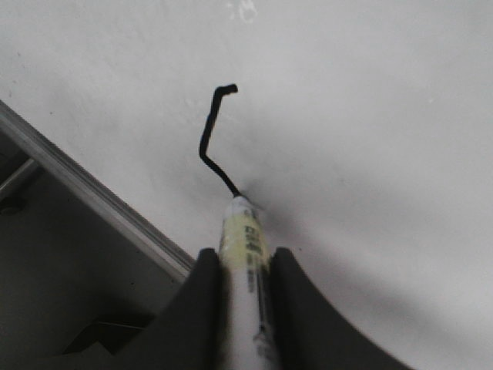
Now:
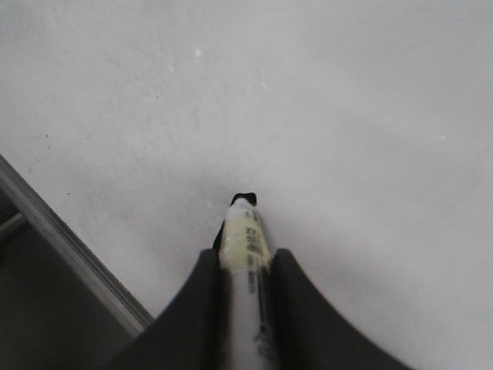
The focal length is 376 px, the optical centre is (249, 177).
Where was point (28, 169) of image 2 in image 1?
[8, 93]
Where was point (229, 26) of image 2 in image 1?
out of view
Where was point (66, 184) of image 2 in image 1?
[47, 103]
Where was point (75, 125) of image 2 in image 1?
[43, 37]
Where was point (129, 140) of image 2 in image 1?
[100, 46]
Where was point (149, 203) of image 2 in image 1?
[130, 112]
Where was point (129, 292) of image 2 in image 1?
[125, 203]
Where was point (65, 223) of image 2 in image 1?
[53, 143]
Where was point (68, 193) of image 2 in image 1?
[50, 113]
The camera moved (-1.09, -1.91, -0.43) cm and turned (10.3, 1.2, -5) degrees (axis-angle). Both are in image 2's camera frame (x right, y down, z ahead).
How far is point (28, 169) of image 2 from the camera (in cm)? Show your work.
In image 1: (8, 93)
Lens distortion: small
Corrected for the turn = (8, 93) rotated by (-10.3, -1.2, 5) degrees = (9, 141)
Parallax in y = 141 - 169 = -28 px
Pixels from centre = 141 - 177 = -36 px
Depth = (focal length × move down - pixels from centre × move ahead) / parallax = (376 × (-1.91) - (-36) × (-0.43)) / (-28) = (-718.16 - 15.48) / (-28) = -733.64 / (-28) = 26.2 cm
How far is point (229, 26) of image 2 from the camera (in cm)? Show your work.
In image 1: out of view, so can't triangulate
Estimated depth ≈ 18.1 cm
